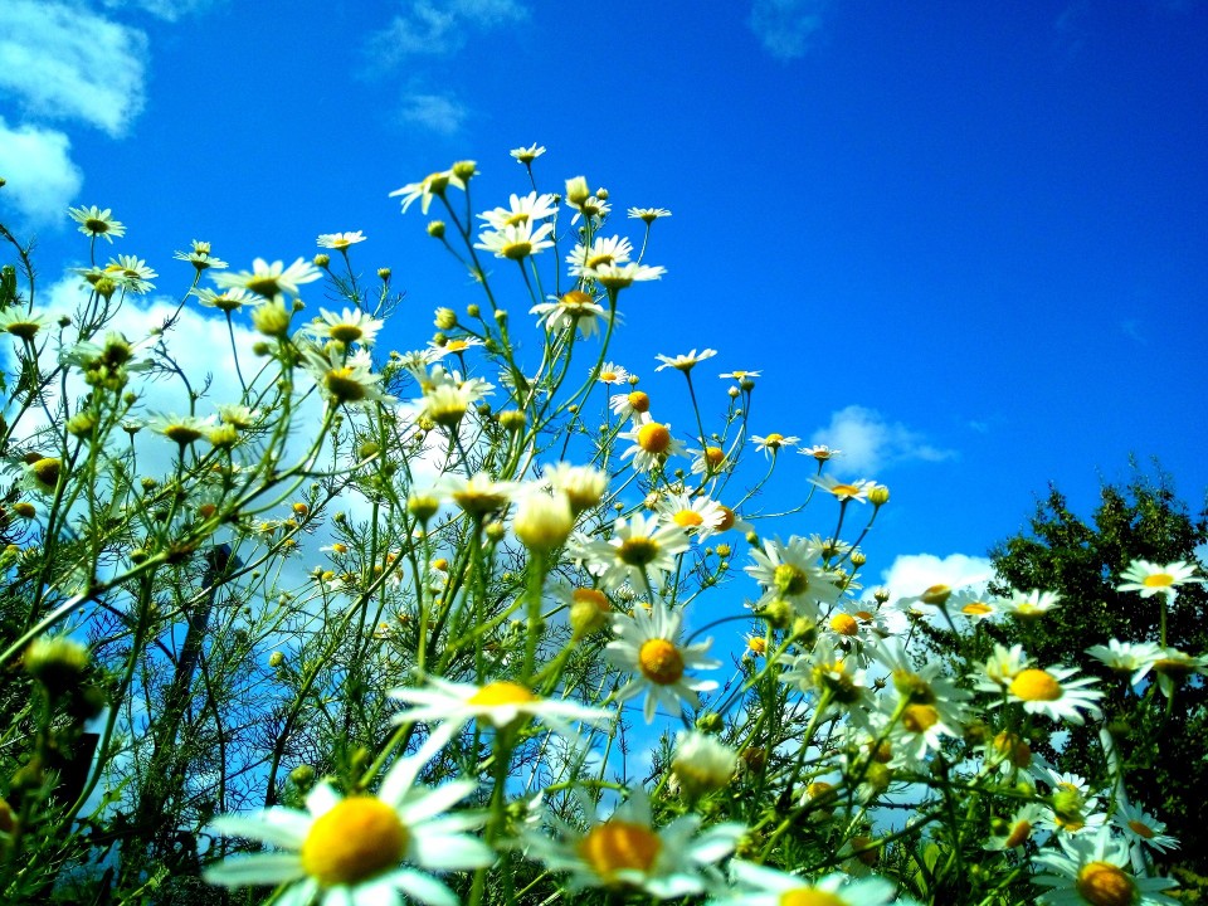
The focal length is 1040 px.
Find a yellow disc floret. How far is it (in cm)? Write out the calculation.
Position in the image: (354, 842)
Opposite edges: (302, 866), (400, 821)
Apparent size = sqrt((400 - 302)^2 + (866 - 821)^2) = 108 px
Physical size: about 1.4 cm
Distance = focal length * physical size / apparent size = 1040 * 1.4 / 108 = 13.5 cm
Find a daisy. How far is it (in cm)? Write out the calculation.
Position in the image: (491, 706)
Opposite edges: (390, 696), (612, 716)
Apparent size = sqrt((612 - 390)^2 + (716 - 696)^2) = 223 px
Physical size: about 3.1 cm
Distance = focal length * physical size / apparent size = 1040 * 3.1 / 223 = 14.5 cm
